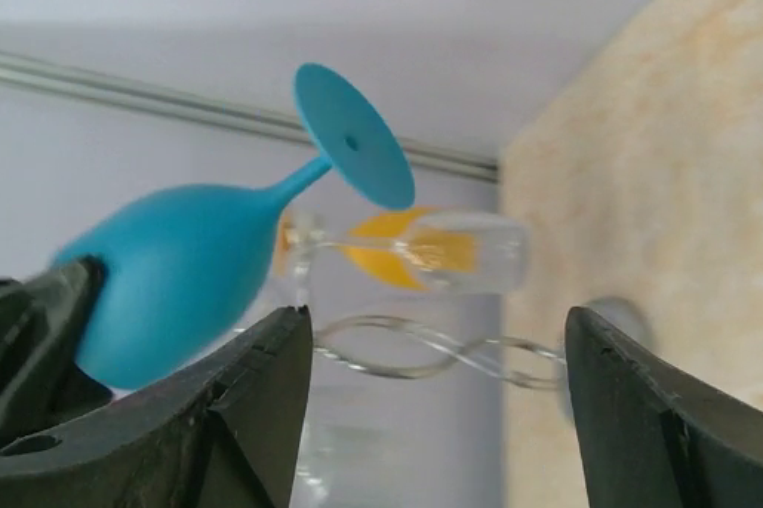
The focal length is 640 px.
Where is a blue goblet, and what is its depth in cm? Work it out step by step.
Pixel: (181, 246)
Opposite edges: (87, 323), (381, 118)
Apparent size = sqrt((381 - 87)^2 + (323 - 118)^2) = 358 px
Physical size: about 16.1 cm
Distance from the camera = focal length * physical size / apparent size = 640 * 16.1 / 358 = 28.8 cm
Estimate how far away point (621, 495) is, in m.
0.103
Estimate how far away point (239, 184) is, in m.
0.886
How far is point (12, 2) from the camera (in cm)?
71.7
